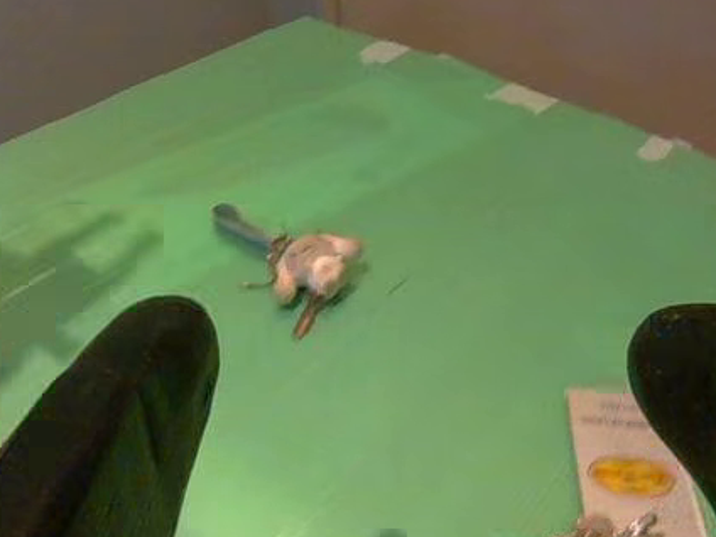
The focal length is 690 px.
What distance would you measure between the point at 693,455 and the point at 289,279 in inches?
11.55

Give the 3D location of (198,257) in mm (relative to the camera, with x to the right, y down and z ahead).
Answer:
(-94, -6, 408)

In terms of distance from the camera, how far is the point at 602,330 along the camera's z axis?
14.24 inches

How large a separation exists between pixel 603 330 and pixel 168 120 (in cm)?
36.0

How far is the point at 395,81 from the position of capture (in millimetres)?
580

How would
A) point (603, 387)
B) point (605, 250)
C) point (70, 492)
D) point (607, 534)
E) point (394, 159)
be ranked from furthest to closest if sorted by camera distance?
point (394, 159) > point (605, 250) > point (603, 387) > point (607, 534) > point (70, 492)

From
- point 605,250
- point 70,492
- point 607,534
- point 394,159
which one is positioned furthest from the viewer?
point 394,159

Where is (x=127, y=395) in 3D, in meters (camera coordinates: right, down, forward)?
(-0.025, 0.014, 0.073)

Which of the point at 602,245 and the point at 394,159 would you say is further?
the point at 394,159

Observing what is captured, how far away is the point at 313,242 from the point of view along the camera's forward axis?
37.6 cm

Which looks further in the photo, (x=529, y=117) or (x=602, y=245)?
(x=529, y=117)

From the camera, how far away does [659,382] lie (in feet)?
0.307

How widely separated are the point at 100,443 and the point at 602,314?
34.1 centimetres

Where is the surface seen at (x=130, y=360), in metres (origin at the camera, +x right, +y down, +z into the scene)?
(-0.026, 0.011, 0.079)

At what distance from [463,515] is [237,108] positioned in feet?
1.237

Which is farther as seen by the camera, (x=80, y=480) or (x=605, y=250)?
(x=605, y=250)

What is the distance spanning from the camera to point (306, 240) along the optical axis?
378mm

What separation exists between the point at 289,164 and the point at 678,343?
414 millimetres

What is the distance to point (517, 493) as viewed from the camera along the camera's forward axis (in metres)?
0.291

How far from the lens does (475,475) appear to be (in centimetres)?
29.8

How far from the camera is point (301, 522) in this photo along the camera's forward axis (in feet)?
0.932

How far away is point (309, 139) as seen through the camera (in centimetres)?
51.0

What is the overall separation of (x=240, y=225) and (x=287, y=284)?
2.65 inches
